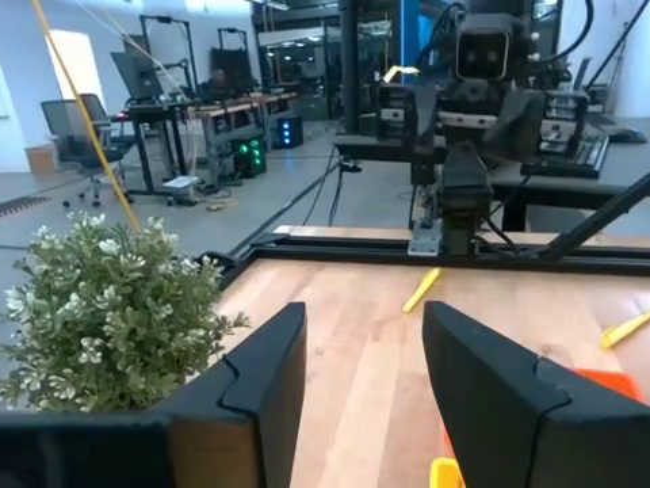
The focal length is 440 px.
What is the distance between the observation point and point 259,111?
5.42m

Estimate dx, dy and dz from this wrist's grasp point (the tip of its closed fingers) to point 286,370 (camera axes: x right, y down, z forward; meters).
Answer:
(-0.018, 0.002, -0.032)

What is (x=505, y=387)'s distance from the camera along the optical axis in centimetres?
6.7

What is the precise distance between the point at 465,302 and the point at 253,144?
191.06 inches

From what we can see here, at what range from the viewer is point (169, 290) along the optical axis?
1.084 ft

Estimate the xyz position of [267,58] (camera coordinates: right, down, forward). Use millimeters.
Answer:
(-702, -2257, 5359)

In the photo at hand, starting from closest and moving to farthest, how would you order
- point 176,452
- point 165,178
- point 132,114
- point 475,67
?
point 176,452 < point 475,67 < point 132,114 < point 165,178

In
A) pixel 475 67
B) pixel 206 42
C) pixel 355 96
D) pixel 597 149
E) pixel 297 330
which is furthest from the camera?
pixel 206 42

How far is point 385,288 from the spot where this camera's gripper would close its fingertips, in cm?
58.1

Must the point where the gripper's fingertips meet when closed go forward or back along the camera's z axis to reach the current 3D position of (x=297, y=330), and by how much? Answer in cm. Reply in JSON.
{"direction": "back", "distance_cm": 2.1}

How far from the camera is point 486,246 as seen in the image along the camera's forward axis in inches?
29.48

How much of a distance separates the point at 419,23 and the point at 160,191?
3745mm

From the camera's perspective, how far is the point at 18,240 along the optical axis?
3.61 metres

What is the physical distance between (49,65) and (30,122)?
0.72 meters

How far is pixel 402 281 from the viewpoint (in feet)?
2.29

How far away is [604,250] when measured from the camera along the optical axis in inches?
28.07

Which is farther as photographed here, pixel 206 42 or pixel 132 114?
pixel 206 42

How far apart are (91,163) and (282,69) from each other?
2.46 meters

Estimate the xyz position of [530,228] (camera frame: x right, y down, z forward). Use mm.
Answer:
(466, -35, 988)

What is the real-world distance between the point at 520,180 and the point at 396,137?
2.042 feet

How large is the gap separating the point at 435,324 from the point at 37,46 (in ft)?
21.43

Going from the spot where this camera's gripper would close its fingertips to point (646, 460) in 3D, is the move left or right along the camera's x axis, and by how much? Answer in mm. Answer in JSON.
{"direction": "right", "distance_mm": 20}

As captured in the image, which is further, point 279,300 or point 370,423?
point 279,300

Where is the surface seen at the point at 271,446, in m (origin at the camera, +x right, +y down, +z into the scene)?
(-0.008, 0.032, 0.068)

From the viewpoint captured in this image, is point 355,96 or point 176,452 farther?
point 355,96

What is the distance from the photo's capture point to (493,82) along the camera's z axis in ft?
1.28

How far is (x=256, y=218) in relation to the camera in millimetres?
3691
